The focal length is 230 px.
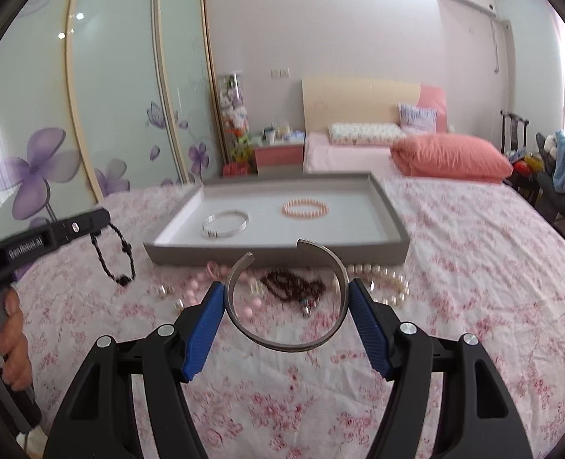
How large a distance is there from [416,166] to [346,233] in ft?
3.242

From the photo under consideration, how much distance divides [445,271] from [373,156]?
1421 mm

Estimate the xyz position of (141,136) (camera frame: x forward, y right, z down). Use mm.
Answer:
(1144, -878, -570)

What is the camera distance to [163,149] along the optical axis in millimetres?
1376

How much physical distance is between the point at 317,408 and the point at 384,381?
0.056 m

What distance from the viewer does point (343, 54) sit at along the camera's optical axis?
5.410 feet

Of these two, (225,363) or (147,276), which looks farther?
(147,276)

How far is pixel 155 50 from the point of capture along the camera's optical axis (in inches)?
40.92

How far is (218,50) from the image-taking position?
5.676 ft

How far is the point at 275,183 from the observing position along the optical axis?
0.418 m

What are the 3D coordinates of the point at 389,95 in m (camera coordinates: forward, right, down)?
(1.746, 1.008, -1.269)

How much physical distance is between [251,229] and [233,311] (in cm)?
21.7

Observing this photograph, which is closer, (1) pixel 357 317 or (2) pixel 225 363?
(1) pixel 357 317

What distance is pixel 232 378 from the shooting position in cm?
15.4

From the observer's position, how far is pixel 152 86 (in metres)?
1.142

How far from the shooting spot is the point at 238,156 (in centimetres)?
215.9

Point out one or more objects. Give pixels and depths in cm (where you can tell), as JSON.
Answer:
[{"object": "grey tray", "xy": [272, 258], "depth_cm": 24.6}, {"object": "pink bead bracelet", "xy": [305, 209]}, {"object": "black bead bracelet", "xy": [114, 255]}, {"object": "white pearl bracelet", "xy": [384, 277]}, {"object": "dark red bead strand", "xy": [294, 283]}, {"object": "open silver cuff bangle", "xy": [288, 300]}]

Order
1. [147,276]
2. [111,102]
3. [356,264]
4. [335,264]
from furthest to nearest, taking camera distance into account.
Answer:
[111,102]
[147,276]
[356,264]
[335,264]
